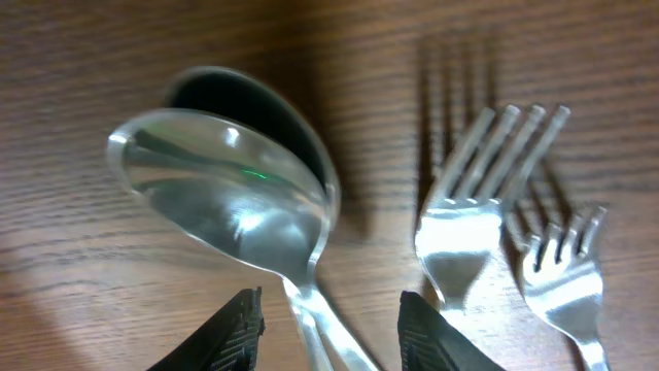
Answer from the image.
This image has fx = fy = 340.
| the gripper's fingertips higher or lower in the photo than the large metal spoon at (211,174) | lower |
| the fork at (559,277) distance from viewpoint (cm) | 11.4 |
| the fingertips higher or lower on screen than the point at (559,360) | higher |
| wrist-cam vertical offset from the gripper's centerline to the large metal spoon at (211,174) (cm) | up 3.8 |
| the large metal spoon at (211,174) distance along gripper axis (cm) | 0.5 |
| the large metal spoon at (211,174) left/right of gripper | left |
